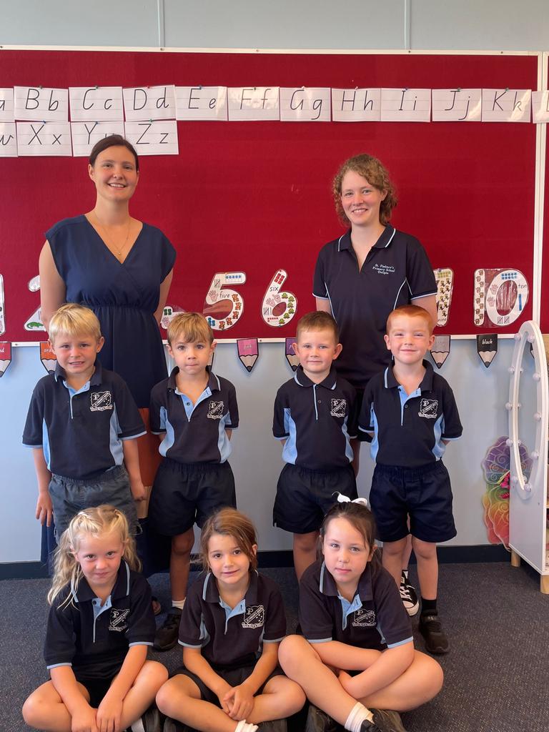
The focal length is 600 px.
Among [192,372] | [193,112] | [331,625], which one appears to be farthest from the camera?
[193,112]

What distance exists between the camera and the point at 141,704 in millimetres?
1598

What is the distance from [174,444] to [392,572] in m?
0.94

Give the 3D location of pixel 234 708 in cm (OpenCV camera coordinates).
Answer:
(-11, 89, 156)

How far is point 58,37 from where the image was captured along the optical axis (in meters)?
2.44

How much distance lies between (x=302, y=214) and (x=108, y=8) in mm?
1149

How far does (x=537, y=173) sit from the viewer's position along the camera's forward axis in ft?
8.55

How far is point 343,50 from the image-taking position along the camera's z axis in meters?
2.50

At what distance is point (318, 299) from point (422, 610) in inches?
47.9

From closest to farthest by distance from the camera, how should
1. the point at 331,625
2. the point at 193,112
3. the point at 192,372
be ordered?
1. the point at 331,625
2. the point at 192,372
3. the point at 193,112

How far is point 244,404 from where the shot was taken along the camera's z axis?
2.66m

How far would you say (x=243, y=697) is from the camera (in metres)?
1.58

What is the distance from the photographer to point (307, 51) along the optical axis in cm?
249

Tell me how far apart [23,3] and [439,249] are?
6.57 feet

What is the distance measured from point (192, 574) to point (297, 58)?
2279 millimetres

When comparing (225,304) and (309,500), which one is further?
(225,304)

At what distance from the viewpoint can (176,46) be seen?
247cm

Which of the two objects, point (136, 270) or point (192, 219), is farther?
point (192, 219)

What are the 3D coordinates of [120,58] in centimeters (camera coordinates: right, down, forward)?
(-63, -126, 245)

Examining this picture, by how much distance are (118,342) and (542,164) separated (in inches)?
77.1

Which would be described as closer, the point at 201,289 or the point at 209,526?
the point at 209,526

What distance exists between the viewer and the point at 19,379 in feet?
8.47

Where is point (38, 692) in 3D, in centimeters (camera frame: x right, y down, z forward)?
(-63, 87, 159)
